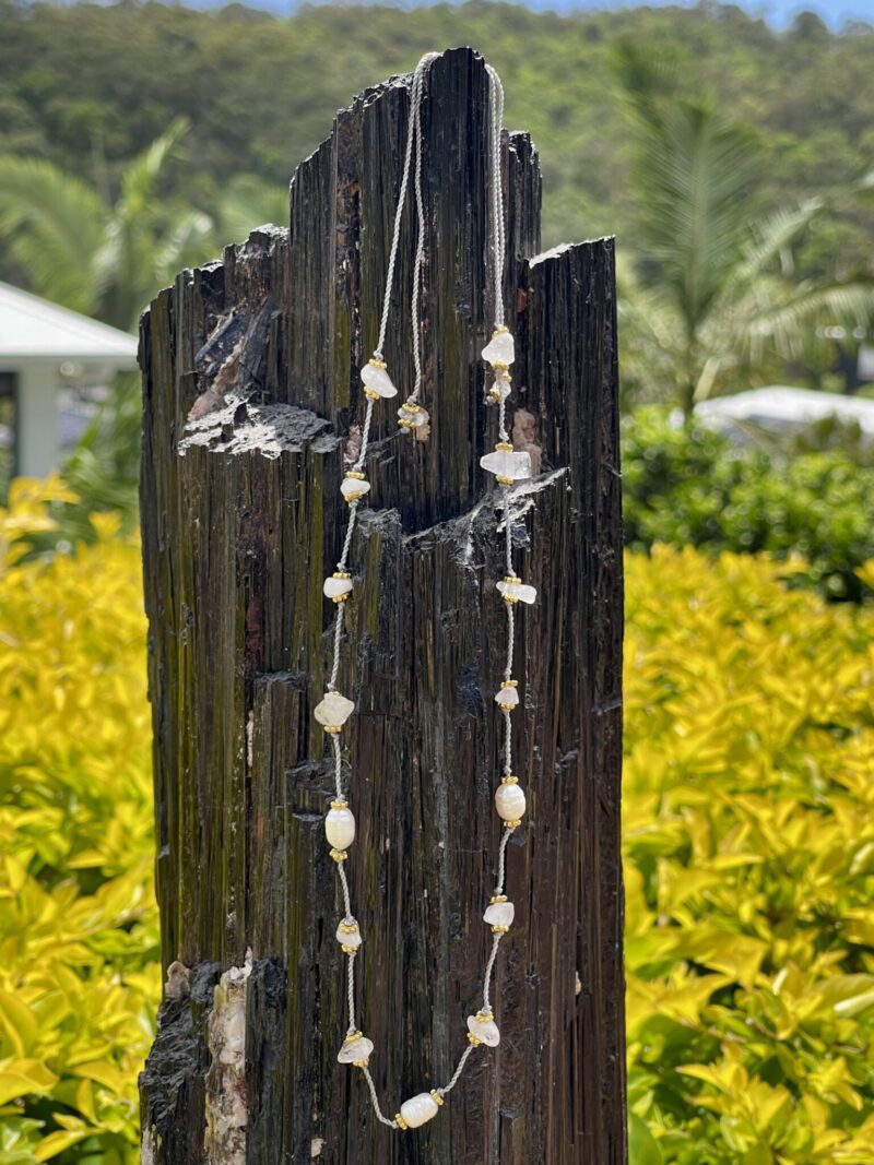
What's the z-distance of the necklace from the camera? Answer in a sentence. The camera's distance to the necklace comes out to 18.5 inches.
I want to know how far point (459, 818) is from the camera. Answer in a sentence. The distance from the camera to point (459, 818) is 18.8 inches.
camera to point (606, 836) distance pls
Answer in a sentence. In this image, the depth of point (606, 836) is roughly 20.1 inches.
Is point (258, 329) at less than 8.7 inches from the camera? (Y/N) N
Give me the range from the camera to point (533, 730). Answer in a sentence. From the lens, point (533, 730) is about 19.2 inches away.
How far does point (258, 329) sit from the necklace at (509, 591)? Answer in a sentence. The necklace at (509, 591) and point (258, 329) sit about 4.0 inches from each other.
